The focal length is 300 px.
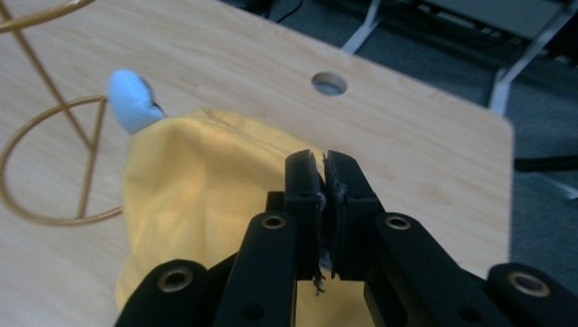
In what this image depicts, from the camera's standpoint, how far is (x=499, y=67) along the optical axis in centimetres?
157.4

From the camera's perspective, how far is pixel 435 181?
13.13 inches

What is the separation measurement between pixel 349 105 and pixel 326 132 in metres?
0.061

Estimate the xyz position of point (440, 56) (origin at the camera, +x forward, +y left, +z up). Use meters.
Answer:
(1.568, -0.811, 0.568)

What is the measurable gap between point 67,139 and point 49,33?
0.658ft

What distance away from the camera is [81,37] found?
0.400 meters

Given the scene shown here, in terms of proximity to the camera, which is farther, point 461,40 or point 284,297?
point 461,40

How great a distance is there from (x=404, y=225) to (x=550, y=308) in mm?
29

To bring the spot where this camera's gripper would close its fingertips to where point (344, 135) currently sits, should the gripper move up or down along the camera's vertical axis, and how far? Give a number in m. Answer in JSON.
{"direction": "up", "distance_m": 0.040}

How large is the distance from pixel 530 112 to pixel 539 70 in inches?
16.30

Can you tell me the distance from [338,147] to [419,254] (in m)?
0.289

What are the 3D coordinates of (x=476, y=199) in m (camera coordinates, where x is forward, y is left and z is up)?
(0.326, -0.208, -0.040)

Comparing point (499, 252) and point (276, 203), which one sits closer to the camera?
point (276, 203)

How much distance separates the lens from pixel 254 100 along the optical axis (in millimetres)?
372

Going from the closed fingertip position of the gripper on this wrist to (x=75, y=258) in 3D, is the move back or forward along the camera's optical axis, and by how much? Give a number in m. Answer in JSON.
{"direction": "forward", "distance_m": 0.129}

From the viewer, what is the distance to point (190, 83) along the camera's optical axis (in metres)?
0.374

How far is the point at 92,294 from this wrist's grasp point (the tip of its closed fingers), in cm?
22.0

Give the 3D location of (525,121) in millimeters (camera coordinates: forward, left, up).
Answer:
(1348, -1087, 189)

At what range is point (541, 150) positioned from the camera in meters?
1.252

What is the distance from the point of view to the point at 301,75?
0.410 m

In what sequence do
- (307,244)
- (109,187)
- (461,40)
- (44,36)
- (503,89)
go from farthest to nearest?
(461,40), (503,89), (44,36), (109,187), (307,244)

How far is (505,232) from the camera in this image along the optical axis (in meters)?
0.306

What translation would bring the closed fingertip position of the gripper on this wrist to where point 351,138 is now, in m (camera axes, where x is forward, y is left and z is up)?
(0.243, -0.066, 0.036)

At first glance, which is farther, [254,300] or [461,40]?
[461,40]

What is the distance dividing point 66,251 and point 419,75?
1539 millimetres

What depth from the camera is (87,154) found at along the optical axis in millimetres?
298

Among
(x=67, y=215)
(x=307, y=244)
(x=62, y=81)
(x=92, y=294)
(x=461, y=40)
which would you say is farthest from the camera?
(x=461, y=40)
